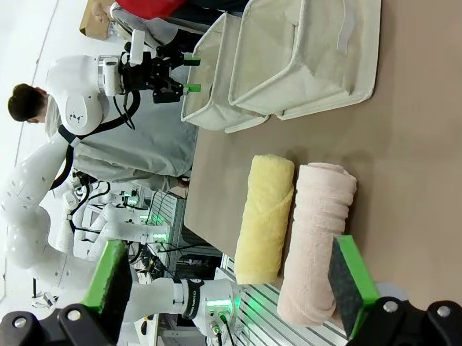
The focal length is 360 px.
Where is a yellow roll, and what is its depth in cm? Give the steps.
Pixel: (270, 185)
Edges: (254, 283), (276, 156)
Size in the image = √((276 - 254)² + (283 - 156)²) = 129 px
Real size ≈ 21.7 cm
Distance from the camera = focal length · real size / size in the image = 360 · 21.7 / 129 = 60.6 cm
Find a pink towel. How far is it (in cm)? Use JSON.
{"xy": [326, 189], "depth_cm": 44.7}
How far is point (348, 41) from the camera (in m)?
0.470
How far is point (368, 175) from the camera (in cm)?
46.0
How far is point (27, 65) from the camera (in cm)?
430.7
